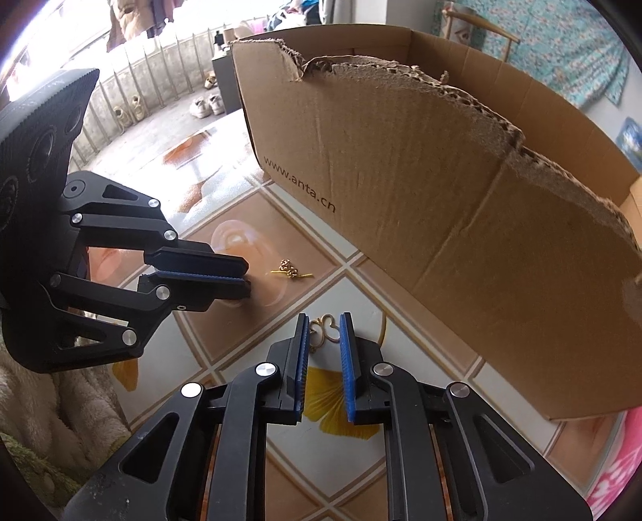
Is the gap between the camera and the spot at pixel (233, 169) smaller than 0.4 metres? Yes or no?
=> yes
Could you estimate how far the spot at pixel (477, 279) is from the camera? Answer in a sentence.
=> Relative to the camera, the spot at pixel (477, 279) sits at a depth of 0.085 metres.
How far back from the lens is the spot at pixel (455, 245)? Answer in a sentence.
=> The distance between the lens and the spot at pixel (455, 245) is 0.085 metres.
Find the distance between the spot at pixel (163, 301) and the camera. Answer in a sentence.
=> By my estimate, the spot at pixel (163, 301) is 0.094 metres from the camera.
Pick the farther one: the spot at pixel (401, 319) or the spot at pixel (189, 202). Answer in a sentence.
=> Of the two, the spot at pixel (401, 319) and the spot at pixel (189, 202), the farther is the spot at pixel (189, 202).
